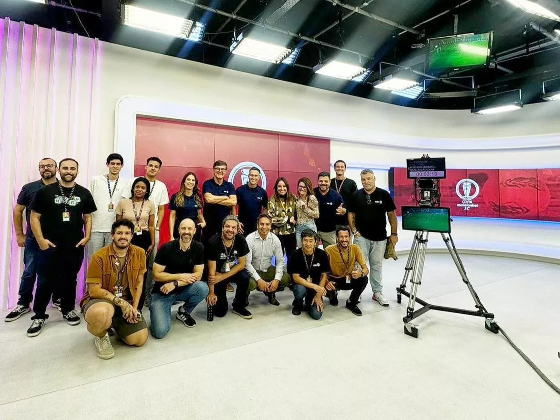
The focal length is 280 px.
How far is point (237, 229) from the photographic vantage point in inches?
132

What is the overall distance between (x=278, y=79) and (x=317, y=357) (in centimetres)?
484

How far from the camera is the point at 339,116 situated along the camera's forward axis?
6172 mm

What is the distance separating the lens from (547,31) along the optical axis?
429 cm

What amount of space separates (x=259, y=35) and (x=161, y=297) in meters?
3.48

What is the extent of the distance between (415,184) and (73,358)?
383cm

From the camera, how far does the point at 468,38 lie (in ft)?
13.5

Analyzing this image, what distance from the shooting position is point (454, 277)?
5.00 meters

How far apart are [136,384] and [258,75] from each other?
16.3 feet

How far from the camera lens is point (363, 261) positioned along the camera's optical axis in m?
3.42

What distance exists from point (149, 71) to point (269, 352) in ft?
14.1

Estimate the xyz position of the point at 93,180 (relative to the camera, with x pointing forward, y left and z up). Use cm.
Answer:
(341, 226, 36)

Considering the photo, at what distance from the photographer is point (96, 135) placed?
12.9 ft

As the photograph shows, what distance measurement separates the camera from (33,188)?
3.22 meters

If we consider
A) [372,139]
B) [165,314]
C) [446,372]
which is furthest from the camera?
[372,139]

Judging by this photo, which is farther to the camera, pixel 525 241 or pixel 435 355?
pixel 525 241

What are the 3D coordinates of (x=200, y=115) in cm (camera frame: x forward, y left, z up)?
(458, 130, 153)

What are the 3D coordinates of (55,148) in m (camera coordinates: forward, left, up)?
(3.68, 2.94, 0.80)

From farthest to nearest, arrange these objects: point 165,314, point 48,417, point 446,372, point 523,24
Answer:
point 523,24, point 165,314, point 446,372, point 48,417

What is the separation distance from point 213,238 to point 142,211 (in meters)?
0.90

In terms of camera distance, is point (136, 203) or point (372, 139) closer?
point (136, 203)

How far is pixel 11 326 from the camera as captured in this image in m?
2.91

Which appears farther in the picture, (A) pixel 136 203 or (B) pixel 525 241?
(B) pixel 525 241
